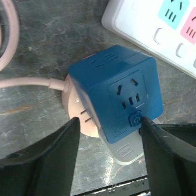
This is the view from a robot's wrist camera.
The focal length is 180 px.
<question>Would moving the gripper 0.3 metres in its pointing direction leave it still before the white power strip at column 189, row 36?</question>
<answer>No.</answer>
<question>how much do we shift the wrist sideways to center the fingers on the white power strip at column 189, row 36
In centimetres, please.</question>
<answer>9.9 centimetres right.</answer>
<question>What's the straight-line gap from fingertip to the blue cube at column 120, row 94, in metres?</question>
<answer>0.028 metres.</answer>
